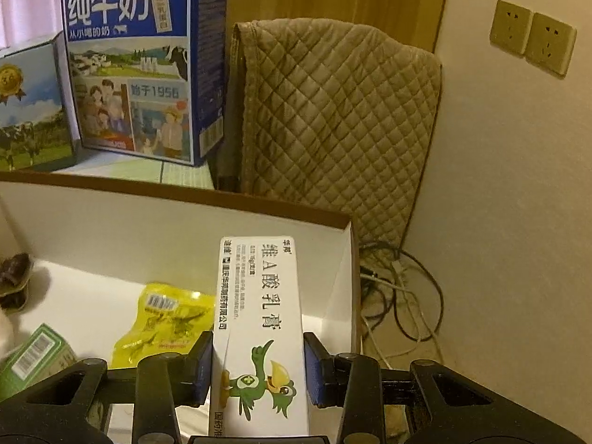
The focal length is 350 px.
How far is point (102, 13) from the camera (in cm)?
34.6
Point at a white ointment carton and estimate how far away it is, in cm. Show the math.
Pixel: (259, 335)
Edge pixels: (213, 336), (303, 336)
Size in pixels = 303 - 213 = 90 px
True size ≈ 3.4 cm
Distance = focal length × true size / size in pixels = 350 × 3.4 / 90 = 13.2 cm
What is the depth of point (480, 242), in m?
0.577
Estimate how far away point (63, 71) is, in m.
0.399
